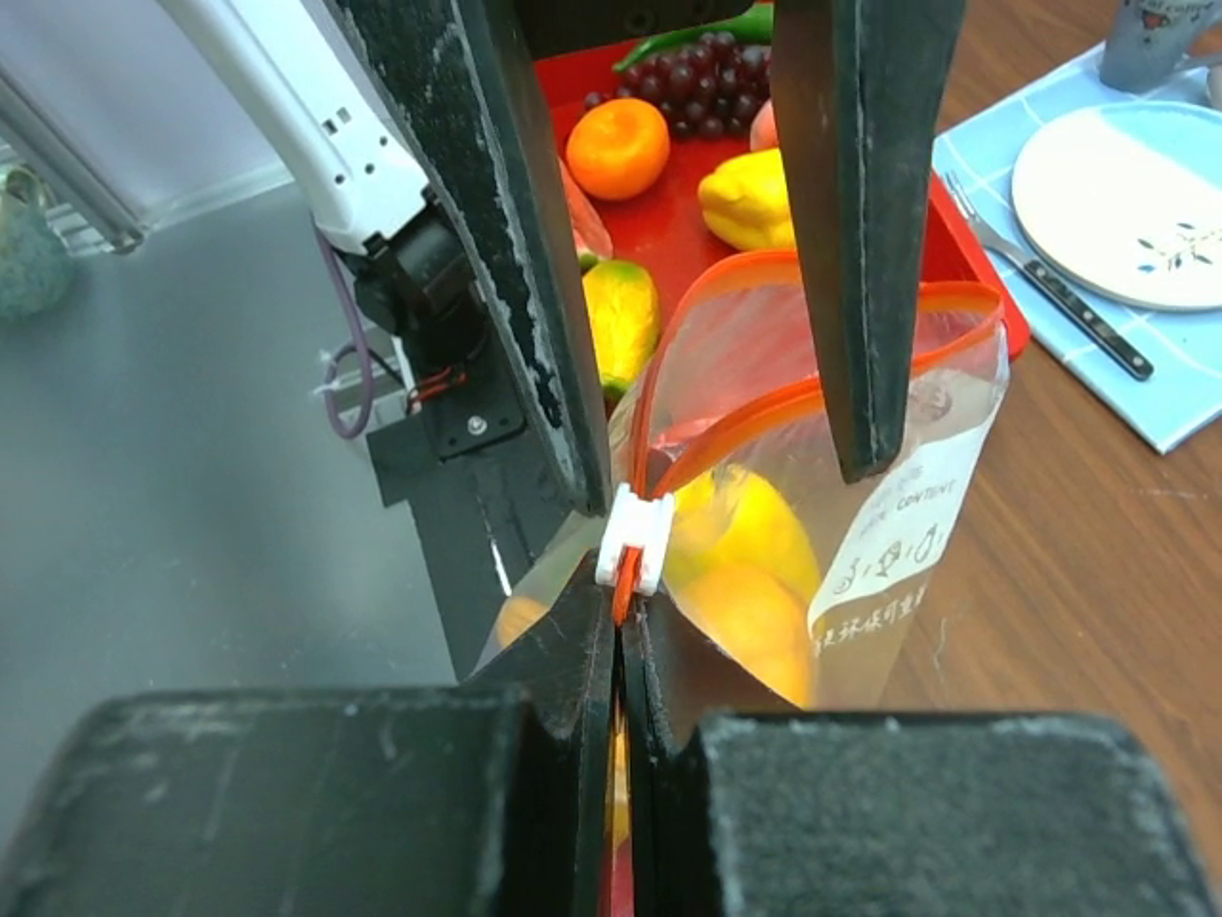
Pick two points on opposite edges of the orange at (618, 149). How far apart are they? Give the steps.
Actual span ≈ 7.6 cm
Edges: (598, 108), (640, 192)
Span in the image = √((640 − 598)² + (192 − 108)²) = 94 px
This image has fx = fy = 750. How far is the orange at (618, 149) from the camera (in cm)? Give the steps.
Distance from the camera = focal length × actual span / span in the image = 750 × 7.6 / 94 = 60.6 cm
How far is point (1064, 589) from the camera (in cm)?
45.6
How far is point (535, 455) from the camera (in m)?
0.544
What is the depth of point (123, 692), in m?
0.501
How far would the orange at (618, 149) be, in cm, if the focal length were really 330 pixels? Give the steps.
Distance from the camera = focal length × actual span / span in the image = 330 × 7.6 / 94 = 26.7 cm
